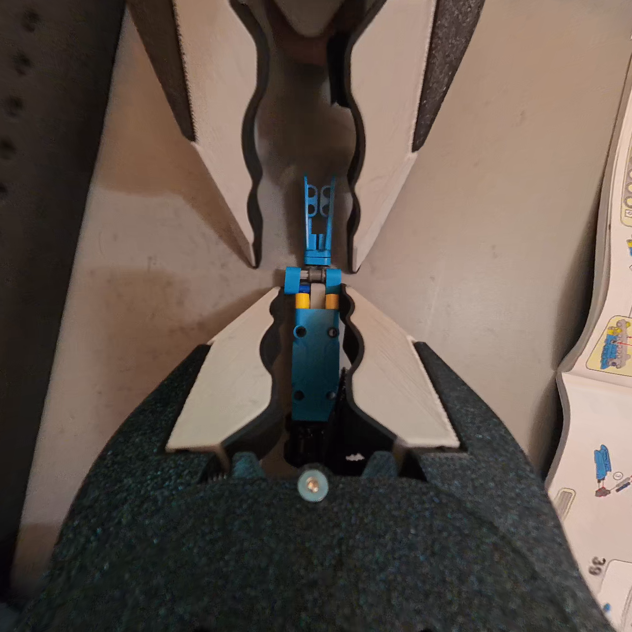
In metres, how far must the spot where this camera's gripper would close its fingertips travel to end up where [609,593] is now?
0.25

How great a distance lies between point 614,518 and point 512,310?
13.1 cm

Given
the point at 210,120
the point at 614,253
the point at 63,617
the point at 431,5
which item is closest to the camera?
the point at 63,617

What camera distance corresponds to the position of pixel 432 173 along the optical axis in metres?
0.15

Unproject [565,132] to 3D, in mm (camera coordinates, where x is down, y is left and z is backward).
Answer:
(-106, -143, -152)

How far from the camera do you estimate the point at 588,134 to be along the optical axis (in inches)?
5.99

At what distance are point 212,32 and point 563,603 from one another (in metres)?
0.15

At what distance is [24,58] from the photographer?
0.436ft

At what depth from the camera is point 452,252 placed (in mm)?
156

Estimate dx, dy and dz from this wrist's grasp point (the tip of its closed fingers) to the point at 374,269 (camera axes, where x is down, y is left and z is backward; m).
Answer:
(-0.012, -0.035, -0.004)

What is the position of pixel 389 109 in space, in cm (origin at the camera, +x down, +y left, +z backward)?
(-7.2, -2.6, -9.2)

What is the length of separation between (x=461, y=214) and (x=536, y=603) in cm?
16.3

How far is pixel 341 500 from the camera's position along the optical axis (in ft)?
0.16

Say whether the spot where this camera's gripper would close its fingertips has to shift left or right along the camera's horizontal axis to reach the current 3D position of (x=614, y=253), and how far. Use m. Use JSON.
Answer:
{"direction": "right", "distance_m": 0.161}

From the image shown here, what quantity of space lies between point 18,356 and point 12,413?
3.3cm

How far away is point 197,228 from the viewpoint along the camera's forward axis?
0.16 m

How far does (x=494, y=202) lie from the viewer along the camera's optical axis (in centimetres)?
15.4

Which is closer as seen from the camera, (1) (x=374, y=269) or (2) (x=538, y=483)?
(2) (x=538, y=483)

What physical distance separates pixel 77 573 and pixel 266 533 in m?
0.03

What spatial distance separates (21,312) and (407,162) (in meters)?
0.21

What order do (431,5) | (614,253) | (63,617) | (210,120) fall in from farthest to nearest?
1. (614,253)
2. (210,120)
3. (431,5)
4. (63,617)

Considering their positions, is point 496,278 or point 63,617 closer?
point 63,617

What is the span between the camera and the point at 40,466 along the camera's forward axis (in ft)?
0.53

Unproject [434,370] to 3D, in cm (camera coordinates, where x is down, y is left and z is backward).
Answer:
(1.7, -3.7, -8.3)

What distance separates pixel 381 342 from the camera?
0.09 m

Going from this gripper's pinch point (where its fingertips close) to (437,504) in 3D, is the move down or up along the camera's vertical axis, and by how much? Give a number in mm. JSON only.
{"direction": "down", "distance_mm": 50}
